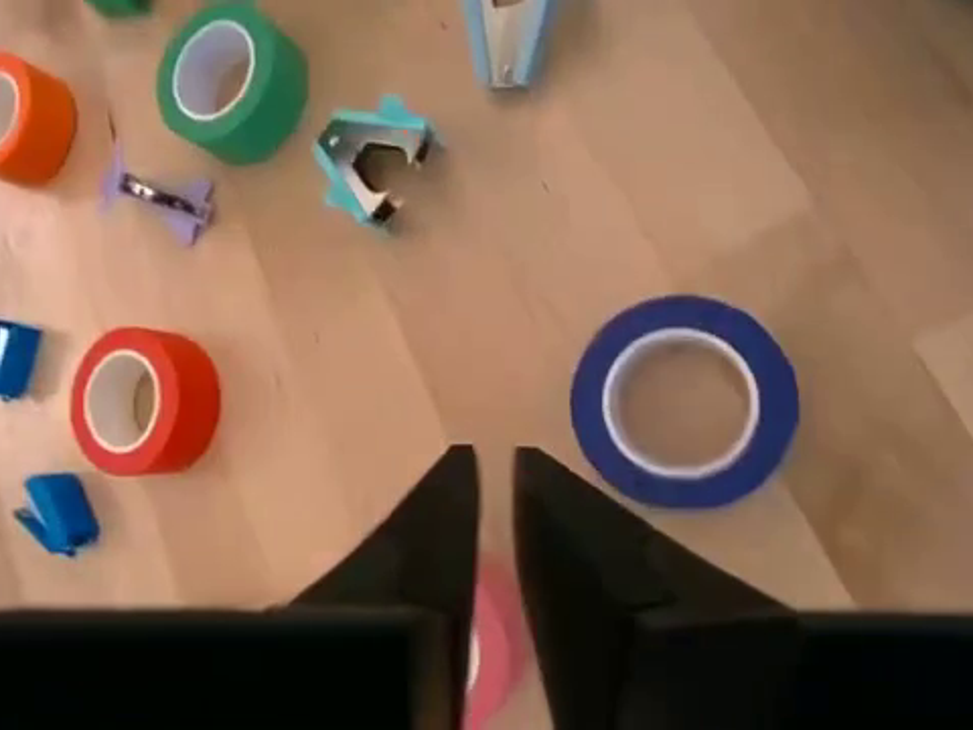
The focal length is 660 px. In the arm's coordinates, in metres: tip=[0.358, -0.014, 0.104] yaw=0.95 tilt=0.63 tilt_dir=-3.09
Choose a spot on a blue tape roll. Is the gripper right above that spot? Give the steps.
Blue tape roll: at (667, 321)
Where the gripper would land: (610, 458)
Gap right in the picture ≈ 0.019 m
Gap up in the picture ≈ 0.041 m
Picture right, in the arm's axes = (cos(yaw), sin(yaw)) = (cos(0.95), sin(0.95)) = (0.582, 0.813)
Picture up, in the arm's axes = (-sin(yaw), cos(yaw)) = (-0.813, 0.582)
Move = gap right * picture right + gap up * picture up = 0.019 * (0.582, 0.813) + 0.041 * (-0.813, 0.582) = (-0.022, 0.039) m
Goal = tip + move = (0.358, -0.014) + (-0.022, 0.039) = (0.336, 0.025) m
Distance to move = sqrt((-0.022)^2 + 0.039^2) = 0.045 m
Lined up (within 0.02 m)? 0.045 >= 0.02, so no
